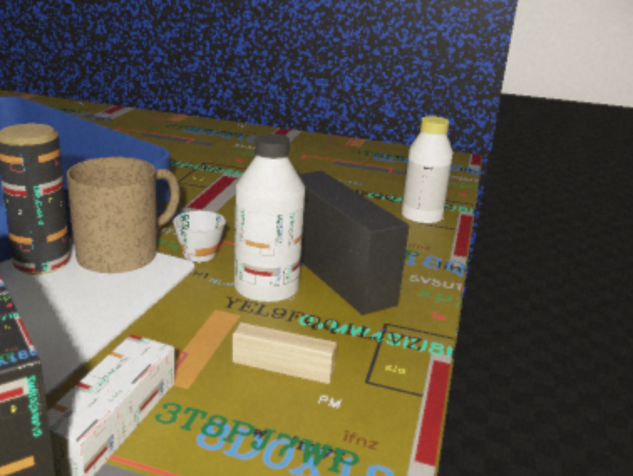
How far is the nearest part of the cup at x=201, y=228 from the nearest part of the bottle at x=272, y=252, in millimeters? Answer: 28
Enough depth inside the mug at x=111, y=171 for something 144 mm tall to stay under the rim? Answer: No
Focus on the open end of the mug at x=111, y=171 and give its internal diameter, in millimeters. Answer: 78
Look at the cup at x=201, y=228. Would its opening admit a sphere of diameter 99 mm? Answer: No
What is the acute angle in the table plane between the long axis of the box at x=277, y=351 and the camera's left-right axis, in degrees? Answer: 13
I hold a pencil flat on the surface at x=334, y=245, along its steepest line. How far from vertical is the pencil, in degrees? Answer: 0
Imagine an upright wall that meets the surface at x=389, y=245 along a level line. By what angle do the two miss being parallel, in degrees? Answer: 0
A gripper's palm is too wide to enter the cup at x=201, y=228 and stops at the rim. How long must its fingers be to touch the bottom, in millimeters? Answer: 31
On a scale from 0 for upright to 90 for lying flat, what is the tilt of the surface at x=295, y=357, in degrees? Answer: 0
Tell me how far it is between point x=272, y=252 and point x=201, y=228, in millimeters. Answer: 126
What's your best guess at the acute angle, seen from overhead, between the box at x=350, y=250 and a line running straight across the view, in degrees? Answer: 59
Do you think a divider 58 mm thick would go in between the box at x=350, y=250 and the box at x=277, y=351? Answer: Yes
